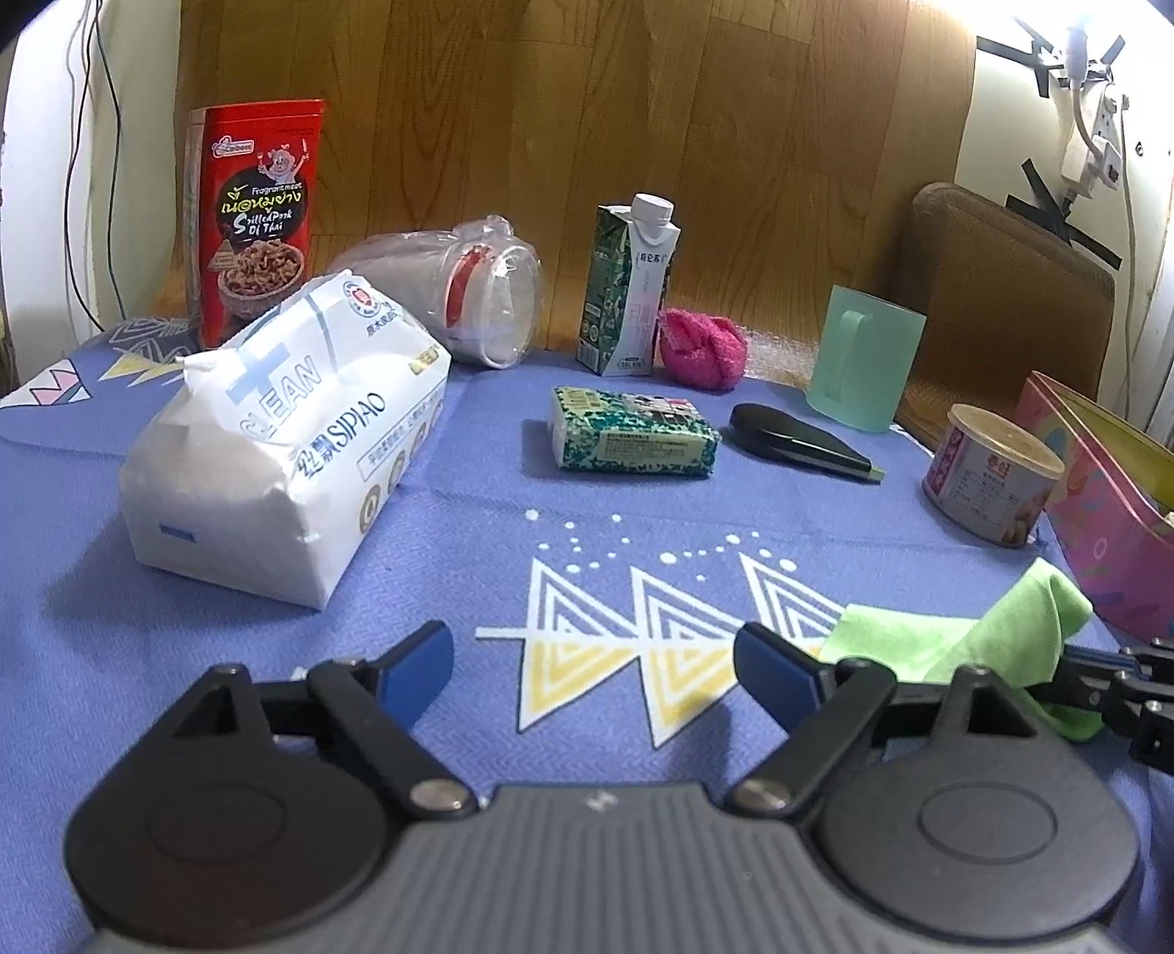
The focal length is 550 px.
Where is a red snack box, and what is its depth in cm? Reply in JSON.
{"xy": [250, 157], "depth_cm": 24.8}
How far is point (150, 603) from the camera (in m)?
0.14
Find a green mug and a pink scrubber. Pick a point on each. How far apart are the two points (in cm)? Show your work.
Green mug: at (870, 339), depth ≈ 35.5 cm
Pink scrubber: at (703, 349), depth ≈ 37.5 cm
Gap in the image plane ≈ 12.6 cm
Depth gap = 37.5 - 35.5 = 2.0 cm
Distance = sqrt(gap in the image plane^2 + depth gap^2) = sqrt(12.6^2 + 2.0^2) = 12.8 cm
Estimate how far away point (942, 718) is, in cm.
7.1
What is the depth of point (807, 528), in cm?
24.4
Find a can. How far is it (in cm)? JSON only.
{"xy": [992, 478], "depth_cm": 25.2}
